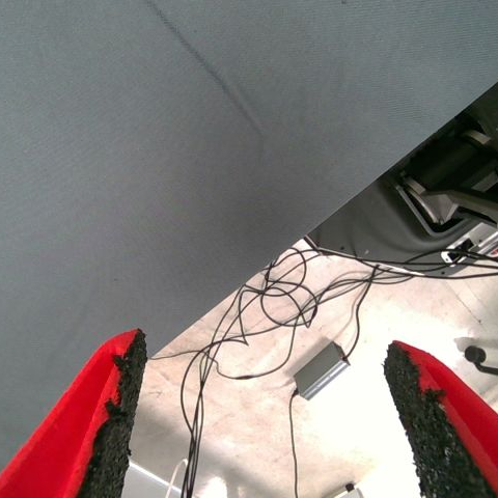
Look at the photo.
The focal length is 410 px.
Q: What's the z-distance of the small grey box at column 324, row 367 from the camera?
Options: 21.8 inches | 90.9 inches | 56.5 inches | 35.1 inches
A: 56.5 inches
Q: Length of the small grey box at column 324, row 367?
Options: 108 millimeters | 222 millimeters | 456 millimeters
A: 222 millimeters
